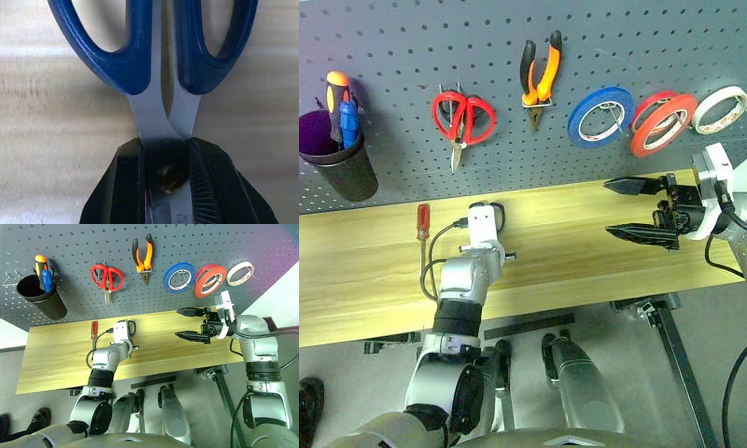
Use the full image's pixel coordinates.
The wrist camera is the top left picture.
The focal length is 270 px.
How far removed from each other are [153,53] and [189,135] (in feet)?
0.100

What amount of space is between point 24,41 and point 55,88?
0.074 feet

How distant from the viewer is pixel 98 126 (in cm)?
10.7

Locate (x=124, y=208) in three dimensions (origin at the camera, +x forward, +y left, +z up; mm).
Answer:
(63, 6, -23)

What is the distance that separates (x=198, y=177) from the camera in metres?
0.080

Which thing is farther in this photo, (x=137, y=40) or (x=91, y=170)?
(x=91, y=170)

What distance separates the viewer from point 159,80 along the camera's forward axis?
0.090 m

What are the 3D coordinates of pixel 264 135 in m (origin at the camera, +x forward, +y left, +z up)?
(0.118, -0.050, -0.010)

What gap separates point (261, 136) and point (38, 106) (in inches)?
3.72

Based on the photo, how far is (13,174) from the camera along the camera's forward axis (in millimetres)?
102

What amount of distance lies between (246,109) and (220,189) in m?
0.059

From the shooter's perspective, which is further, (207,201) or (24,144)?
(24,144)

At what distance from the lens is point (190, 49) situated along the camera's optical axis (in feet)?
0.291

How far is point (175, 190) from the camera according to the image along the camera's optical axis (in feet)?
0.302

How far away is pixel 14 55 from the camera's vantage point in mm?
105

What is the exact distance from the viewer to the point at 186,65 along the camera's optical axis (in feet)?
0.294

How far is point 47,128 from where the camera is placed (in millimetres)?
105

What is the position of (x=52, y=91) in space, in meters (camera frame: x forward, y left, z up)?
(0.105, 0.038, 0.008)

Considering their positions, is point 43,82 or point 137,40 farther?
point 43,82

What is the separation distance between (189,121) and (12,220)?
0.079 m

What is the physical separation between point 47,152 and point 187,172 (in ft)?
0.182
